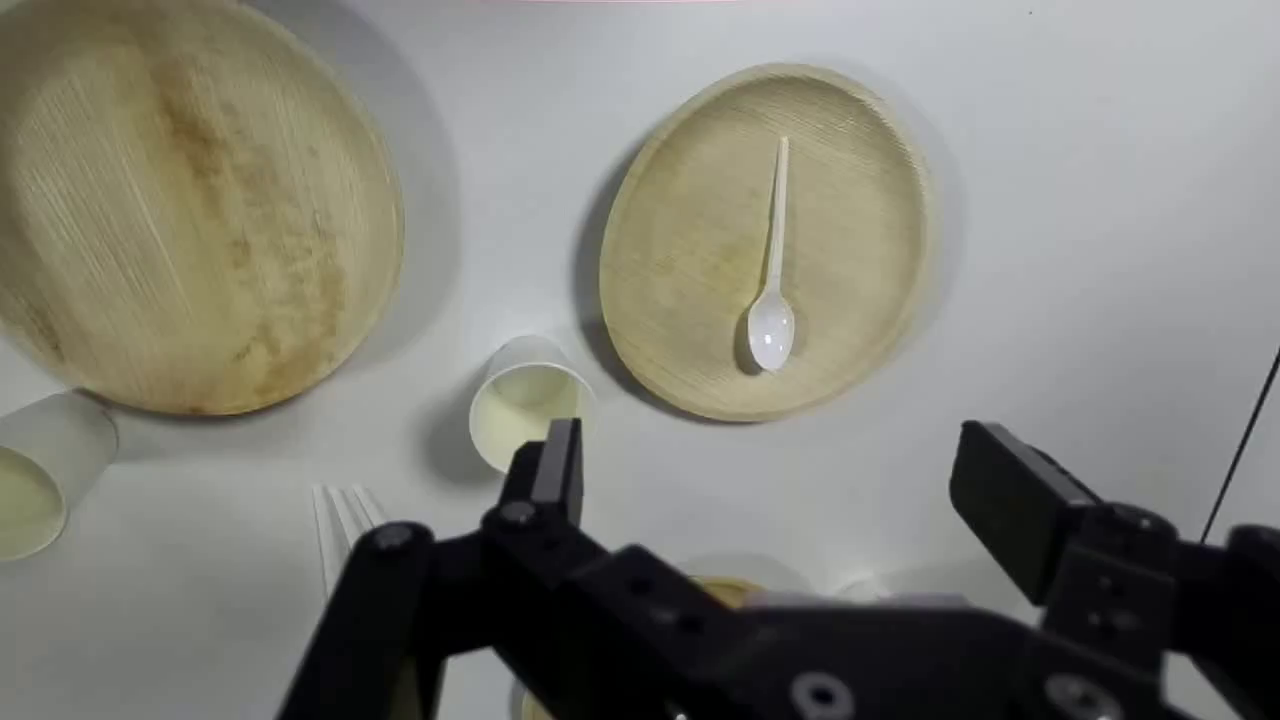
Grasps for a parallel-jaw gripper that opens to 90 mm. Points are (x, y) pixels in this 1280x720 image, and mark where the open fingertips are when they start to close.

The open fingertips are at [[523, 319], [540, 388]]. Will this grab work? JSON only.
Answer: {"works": true}

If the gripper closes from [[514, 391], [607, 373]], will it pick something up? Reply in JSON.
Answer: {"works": false, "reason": "slips"}

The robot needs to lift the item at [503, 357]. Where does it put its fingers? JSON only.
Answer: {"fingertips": [[484, 365], [581, 348]]}

